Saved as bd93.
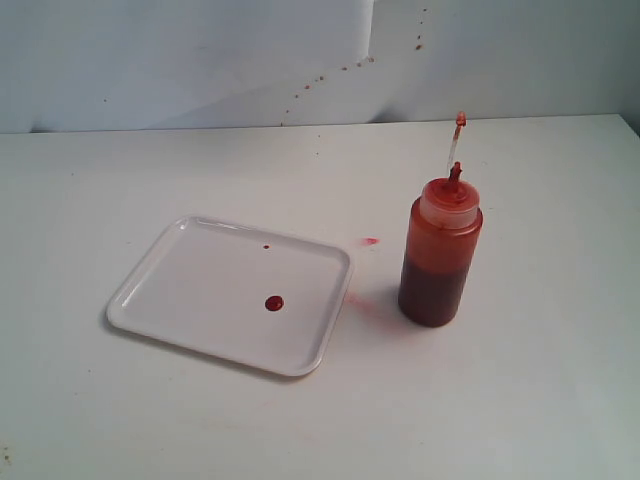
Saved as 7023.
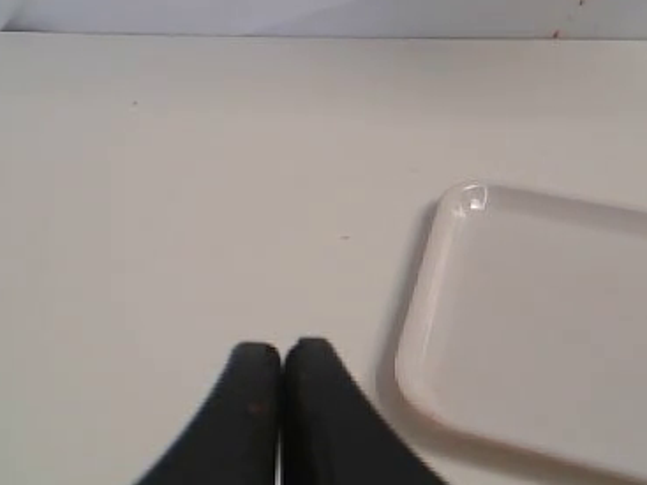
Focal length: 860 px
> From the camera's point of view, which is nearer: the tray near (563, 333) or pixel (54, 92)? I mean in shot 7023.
The tray near (563, 333)
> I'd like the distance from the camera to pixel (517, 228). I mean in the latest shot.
18.6 in
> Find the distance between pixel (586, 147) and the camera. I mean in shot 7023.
21.8 in
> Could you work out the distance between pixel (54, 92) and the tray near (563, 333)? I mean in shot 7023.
14.6 in
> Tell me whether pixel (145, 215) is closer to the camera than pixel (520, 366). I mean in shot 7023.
Nope
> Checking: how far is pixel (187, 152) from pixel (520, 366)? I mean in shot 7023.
9.6 in
